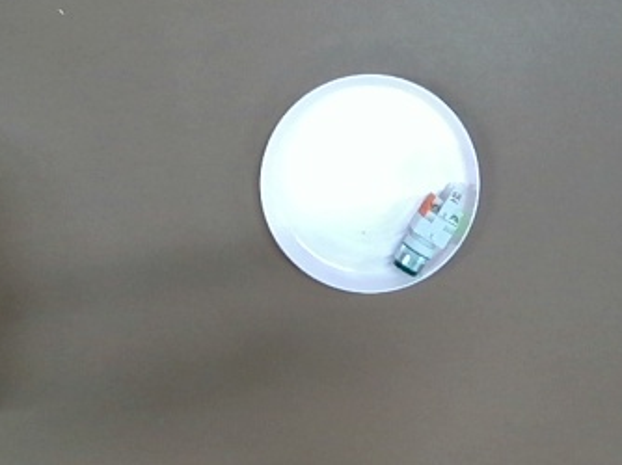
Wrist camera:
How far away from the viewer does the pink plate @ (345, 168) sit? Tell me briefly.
Along the camera's viewing axis, the pink plate @ (345, 168) is 61.9 cm out.
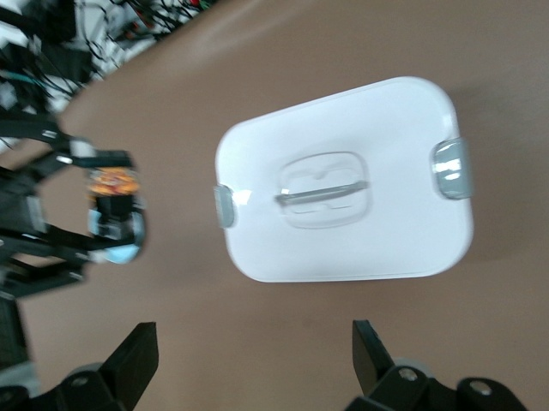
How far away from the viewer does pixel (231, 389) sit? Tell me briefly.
Along the camera's viewing axis, pixel (231, 389) is 73.0 cm out.
